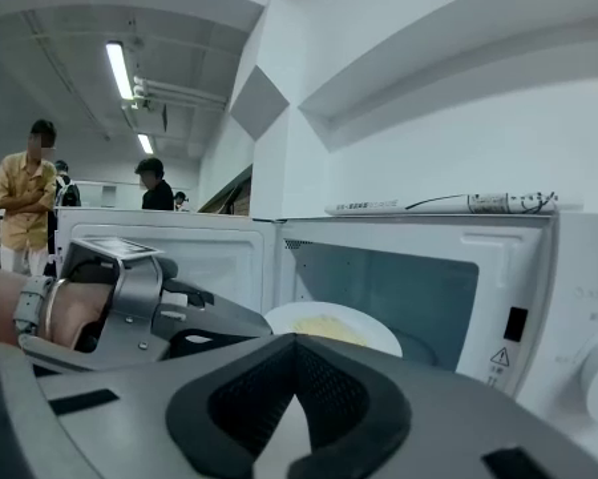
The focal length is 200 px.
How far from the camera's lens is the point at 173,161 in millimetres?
4132

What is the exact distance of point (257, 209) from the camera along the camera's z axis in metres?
0.898

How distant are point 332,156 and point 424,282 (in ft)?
1.892

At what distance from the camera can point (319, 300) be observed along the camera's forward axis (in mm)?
425

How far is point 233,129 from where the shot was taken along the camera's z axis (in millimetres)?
1834

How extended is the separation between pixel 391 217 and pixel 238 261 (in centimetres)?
24.4

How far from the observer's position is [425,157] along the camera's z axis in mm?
438

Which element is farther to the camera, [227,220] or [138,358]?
[227,220]

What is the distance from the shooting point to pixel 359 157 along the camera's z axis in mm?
634

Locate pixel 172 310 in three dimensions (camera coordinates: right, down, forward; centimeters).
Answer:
(-9.6, 5.4, 13.3)

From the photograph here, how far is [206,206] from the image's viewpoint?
10.964 ft

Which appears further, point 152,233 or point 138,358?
point 152,233

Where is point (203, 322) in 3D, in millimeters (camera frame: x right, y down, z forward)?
(-76, 66, 144)

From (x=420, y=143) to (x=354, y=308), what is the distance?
46.3 centimetres

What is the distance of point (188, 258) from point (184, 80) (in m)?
3.474

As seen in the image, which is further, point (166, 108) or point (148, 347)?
point (166, 108)

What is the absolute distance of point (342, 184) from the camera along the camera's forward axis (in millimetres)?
704

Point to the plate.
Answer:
(367, 330)
